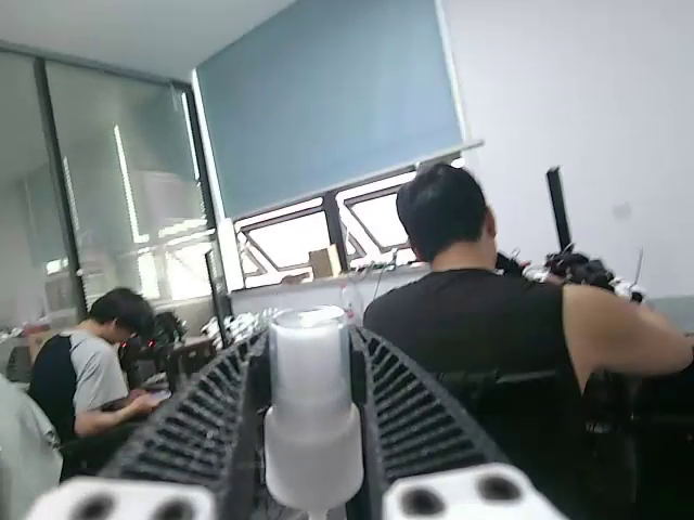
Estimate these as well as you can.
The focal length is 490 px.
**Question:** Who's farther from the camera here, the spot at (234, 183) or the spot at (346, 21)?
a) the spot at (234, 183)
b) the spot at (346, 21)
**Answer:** a

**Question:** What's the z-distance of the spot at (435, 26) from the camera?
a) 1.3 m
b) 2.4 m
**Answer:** b

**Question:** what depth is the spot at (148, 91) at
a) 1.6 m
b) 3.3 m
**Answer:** b

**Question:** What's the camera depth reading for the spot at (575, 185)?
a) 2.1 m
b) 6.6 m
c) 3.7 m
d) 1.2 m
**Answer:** a

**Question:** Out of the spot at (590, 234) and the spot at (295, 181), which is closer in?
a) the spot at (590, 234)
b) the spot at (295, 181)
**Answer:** a

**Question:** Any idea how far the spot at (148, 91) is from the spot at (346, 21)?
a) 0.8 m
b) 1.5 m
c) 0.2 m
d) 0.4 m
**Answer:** b

